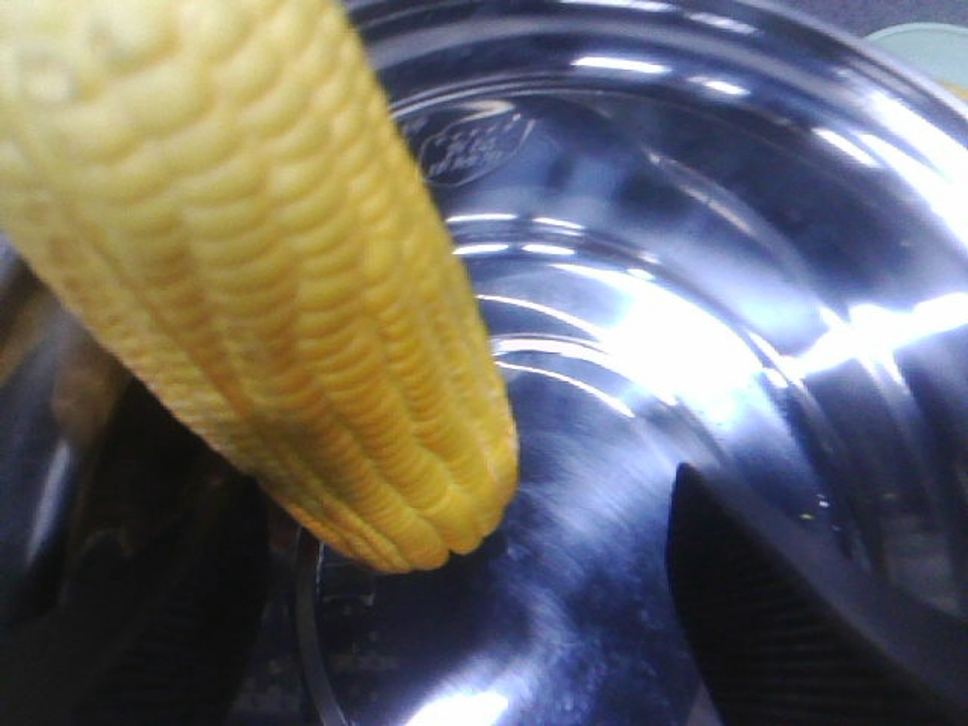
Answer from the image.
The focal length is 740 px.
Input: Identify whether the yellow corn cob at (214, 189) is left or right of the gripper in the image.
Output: To center on the yellow corn cob at (214, 189), the arm must translate left.
